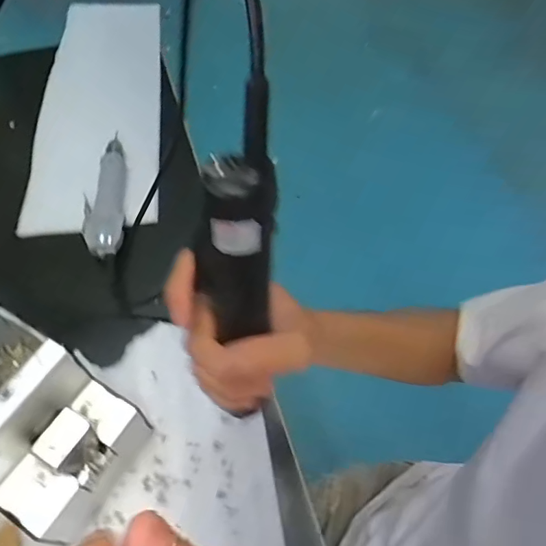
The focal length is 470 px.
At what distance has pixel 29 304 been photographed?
0.559 m

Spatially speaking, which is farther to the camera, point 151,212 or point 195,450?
point 151,212

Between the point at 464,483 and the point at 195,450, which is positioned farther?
the point at 195,450

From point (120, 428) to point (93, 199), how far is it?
1.033ft

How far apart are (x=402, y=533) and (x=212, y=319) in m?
0.345

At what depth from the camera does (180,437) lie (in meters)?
0.489

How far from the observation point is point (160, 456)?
48.1 cm

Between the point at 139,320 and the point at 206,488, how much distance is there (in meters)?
0.207

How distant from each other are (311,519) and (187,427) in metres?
0.156

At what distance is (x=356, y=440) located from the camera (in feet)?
2.711

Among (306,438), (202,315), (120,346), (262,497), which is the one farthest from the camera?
(306,438)

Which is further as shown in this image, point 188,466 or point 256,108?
point 188,466

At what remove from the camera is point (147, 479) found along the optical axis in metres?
0.469

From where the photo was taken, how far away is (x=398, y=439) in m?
0.832

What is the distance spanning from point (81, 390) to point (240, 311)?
23.6 cm

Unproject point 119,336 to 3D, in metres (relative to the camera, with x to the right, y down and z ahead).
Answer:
(-0.179, 0.074, 0.541)

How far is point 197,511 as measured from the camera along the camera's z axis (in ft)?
1.483

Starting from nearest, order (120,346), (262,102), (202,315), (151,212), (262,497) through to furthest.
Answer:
(262,102) → (202,315) → (262,497) → (120,346) → (151,212)

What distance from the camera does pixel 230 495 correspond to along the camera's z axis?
0.460 meters

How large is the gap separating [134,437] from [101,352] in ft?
0.347

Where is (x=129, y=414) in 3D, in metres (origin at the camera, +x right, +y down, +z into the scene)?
(-0.133, 0.131, 0.432)

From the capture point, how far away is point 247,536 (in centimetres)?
44.2

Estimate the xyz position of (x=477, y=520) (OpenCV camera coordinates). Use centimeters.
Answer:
(16.0, 19.5, 36.6)
